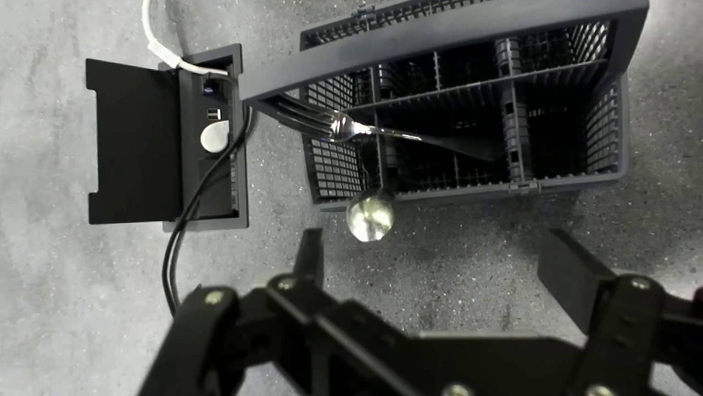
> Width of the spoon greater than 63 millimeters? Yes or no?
no
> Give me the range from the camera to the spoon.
The spoon lies at roughly 285 millimeters from the camera.
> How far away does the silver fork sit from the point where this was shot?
The distance from the camera to the silver fork is 311 millimeters.
